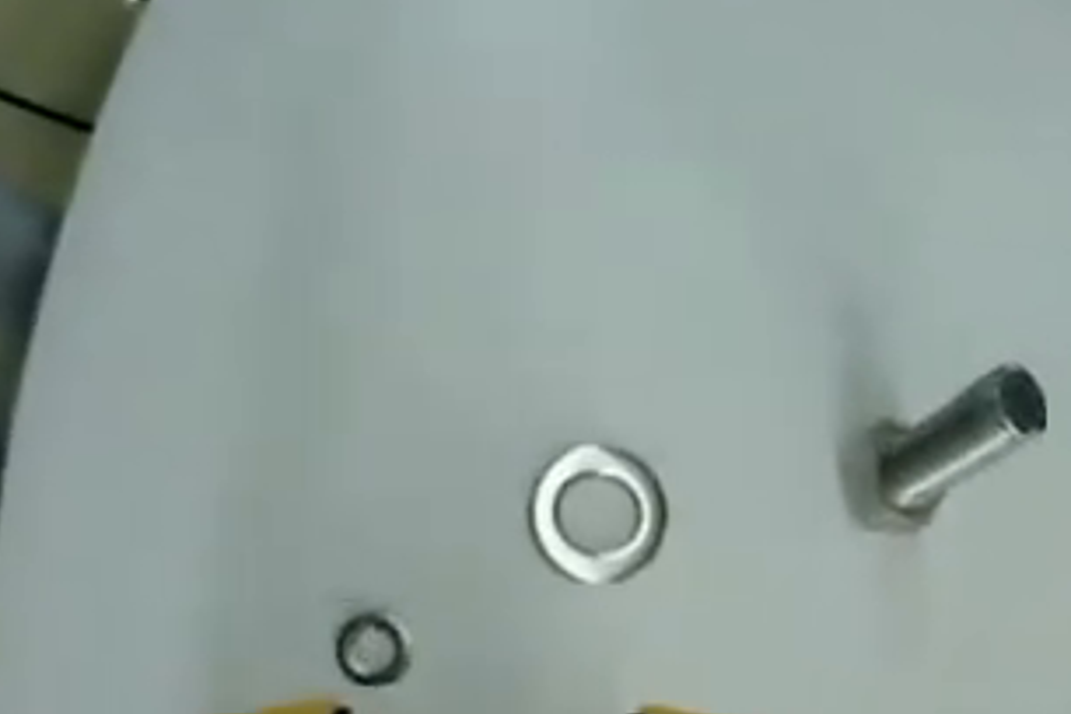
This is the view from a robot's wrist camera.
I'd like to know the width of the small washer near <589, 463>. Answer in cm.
Something like 3.5 centimeters.
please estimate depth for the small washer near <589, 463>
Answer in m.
Around 0.191 meters.
